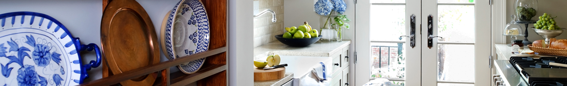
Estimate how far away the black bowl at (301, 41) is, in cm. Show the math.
Endpoints: (274, 36), (322, 36)
Actual size ≈ 34.8 cm
Size in pixels = 322 - 274 = 48 px
Focal length ≈ 410 px
Depth = focal length · actual size / size in pixels = 410 · 34.8 / 48 = 297.2 cm
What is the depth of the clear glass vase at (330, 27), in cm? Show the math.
Endpoints: (329, 16), (329, 42)
Actual size ≈ 22.0 cm
Size in pixels = 42 - 16 = 26 px
Depth = focal length · actual size / size in pixels = 410 · 22.0 / 26 = 346.9 cm
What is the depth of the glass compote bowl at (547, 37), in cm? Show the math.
Endpoints: (531, 28), (566, 29)
Actual size ≈ 24.4 cm
Size in pixels = √((566 - 531)² + (29 - 28)²) = 35 px
Depth = focal length · actual size / size in pixels = 410 · 24.4 / 35 = 285.8 cm
